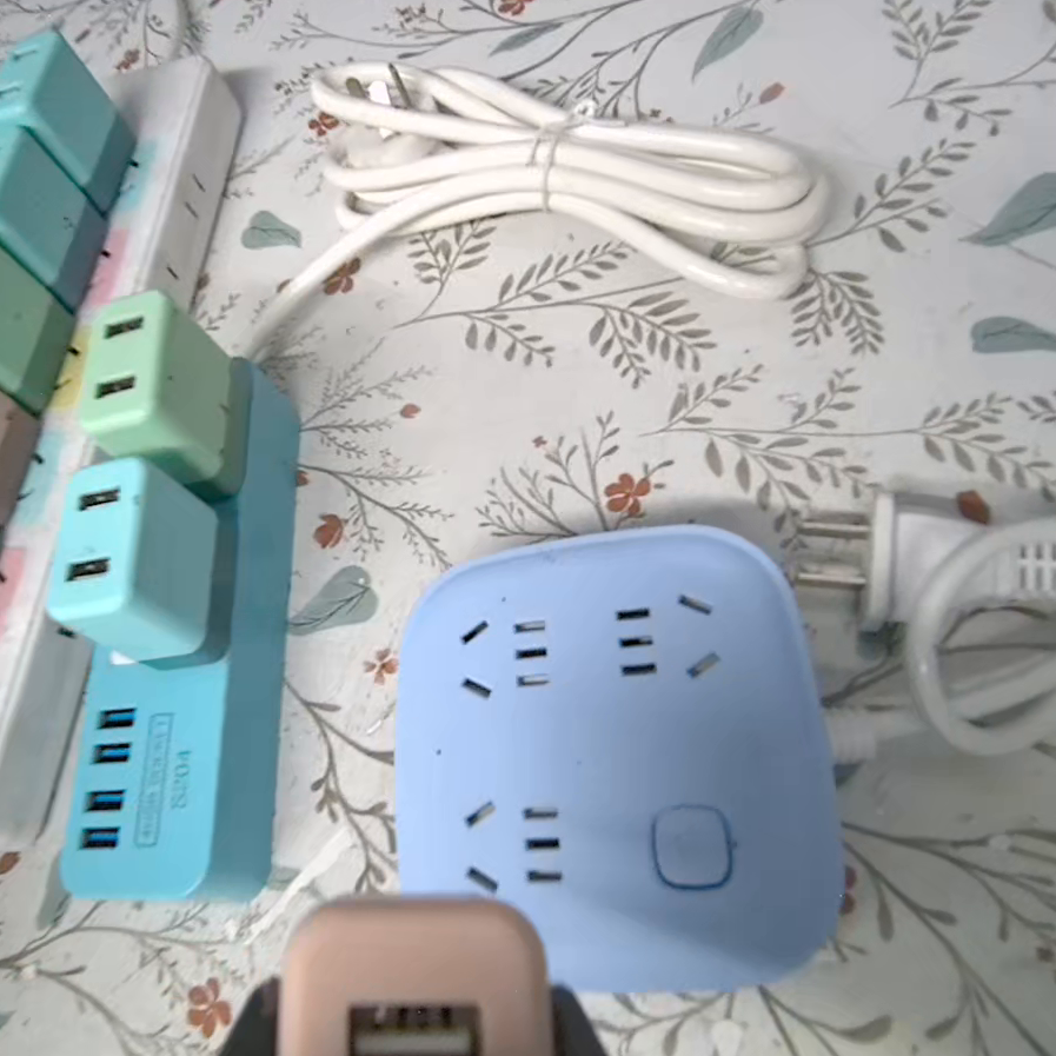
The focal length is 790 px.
<question>Width of the light-blue square socket block at pixel (133, 559) greater than 5 cm? Return a boolean.</question>
<answer>False</answer>
<question>Which of these two is further from the camera: the blue socket block at pixel (15, 201), the light-blue square socket block at pixel (133, 559)?</question>
<answer>The blue socket block is more distant.</answer>
